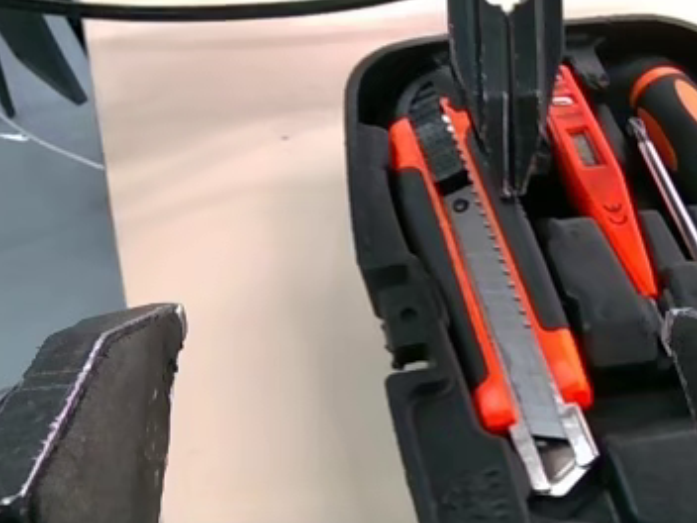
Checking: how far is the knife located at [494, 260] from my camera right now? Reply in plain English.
From the lens, the knife located at [494, 260] is about 22.0 cm away.
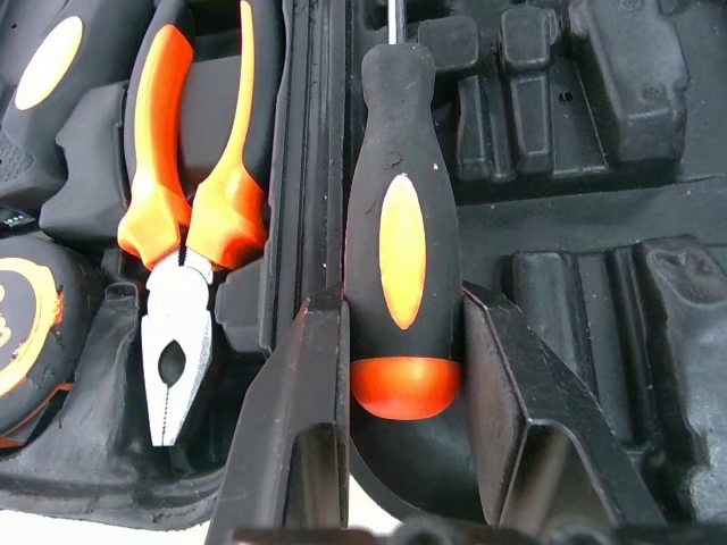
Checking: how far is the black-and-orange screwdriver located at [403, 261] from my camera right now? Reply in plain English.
From the lens, the black-and-orange screwdriver located at [403, 261] is about 8.2 cm away.
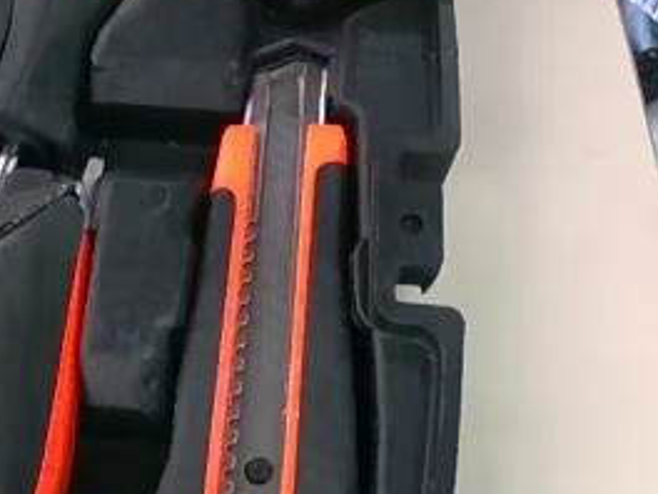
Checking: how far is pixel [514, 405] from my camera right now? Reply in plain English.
From the lens, pixel [514, 405] is about 20.6 cm away.
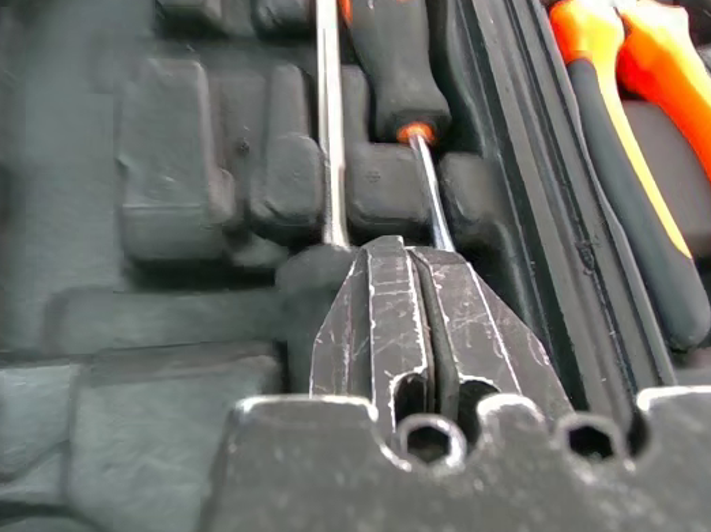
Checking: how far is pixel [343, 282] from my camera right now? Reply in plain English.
From the lens, pixel [343, 282] is about 9.1 cm away.
